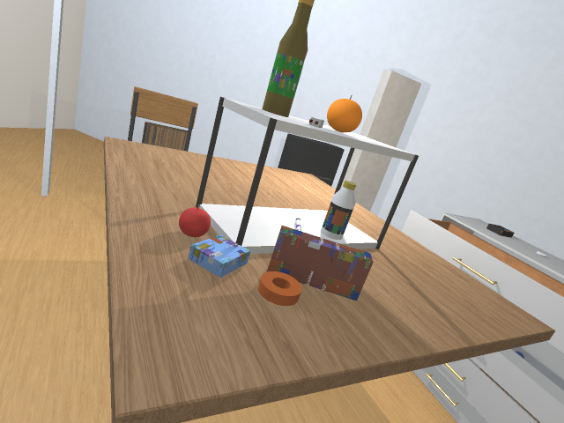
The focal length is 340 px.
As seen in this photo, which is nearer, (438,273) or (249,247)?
(249,247)

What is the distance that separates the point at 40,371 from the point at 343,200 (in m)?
1.16

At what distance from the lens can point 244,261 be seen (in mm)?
617

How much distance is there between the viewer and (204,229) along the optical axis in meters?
0.65

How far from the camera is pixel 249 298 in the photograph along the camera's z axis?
0.53 metres

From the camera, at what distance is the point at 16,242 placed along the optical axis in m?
1.73

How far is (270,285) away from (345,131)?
421 millimetres

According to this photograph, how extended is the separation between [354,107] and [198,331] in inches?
22.45

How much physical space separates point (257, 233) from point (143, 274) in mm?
279

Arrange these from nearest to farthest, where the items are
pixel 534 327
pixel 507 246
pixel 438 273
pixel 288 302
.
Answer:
pixel 288 302
pixel 534 327
pixel 438 273
pixel 507 246

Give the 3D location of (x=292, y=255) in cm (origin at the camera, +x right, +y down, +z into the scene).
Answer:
(1.8, 7.9, 60.8)

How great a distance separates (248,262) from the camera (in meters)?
0.64

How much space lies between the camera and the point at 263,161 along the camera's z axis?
1.928ft

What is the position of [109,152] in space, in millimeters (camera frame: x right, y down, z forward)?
(-520, -177, 1018)

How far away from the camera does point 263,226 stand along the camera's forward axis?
0.78m

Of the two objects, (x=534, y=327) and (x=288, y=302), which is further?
(x=534, y=327)

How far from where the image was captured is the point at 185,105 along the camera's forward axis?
2363 mm
